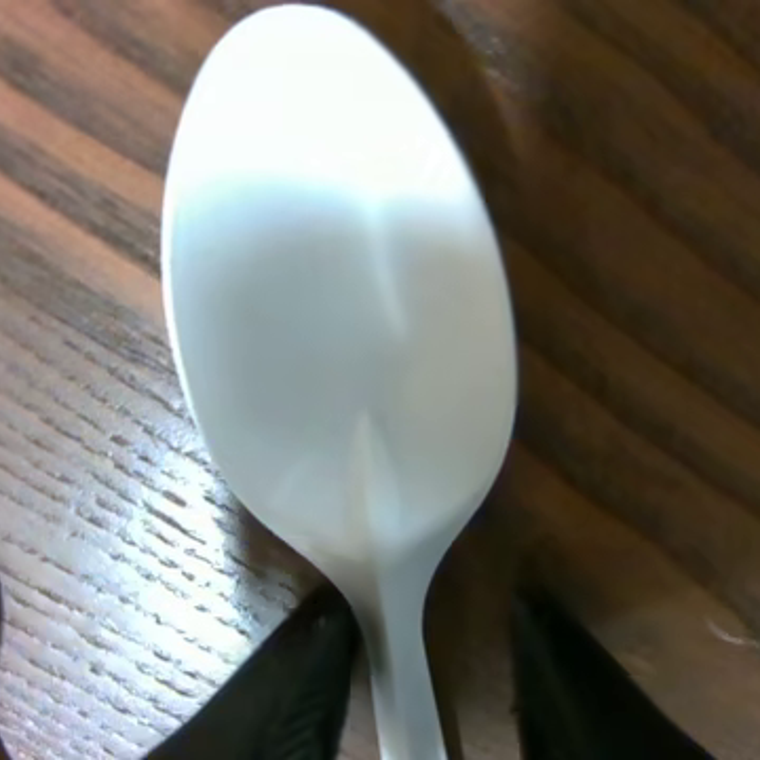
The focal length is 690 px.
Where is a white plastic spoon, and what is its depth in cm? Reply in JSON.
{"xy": [340, 309], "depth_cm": 7.7}
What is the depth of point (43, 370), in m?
0.09
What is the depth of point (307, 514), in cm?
8.3
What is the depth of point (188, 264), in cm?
7.6
